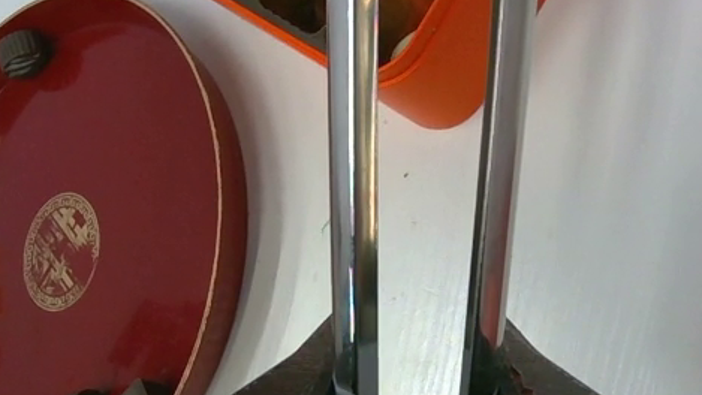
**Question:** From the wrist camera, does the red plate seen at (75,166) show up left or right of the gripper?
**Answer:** left

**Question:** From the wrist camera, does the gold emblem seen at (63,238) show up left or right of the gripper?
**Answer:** left

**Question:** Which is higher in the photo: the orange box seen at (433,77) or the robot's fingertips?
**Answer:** the orange box seen at (433,77)

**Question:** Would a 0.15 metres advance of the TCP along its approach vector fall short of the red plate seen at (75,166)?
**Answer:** yep

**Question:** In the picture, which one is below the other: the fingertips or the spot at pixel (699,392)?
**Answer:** the spot at pixel (699,392)

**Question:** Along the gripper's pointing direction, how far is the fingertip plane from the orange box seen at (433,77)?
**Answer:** roughly 11.3 centimetres

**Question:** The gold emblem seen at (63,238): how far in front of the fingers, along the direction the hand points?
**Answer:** roughly 15.8 centimetres

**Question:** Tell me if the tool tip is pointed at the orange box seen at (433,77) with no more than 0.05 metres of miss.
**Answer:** yep

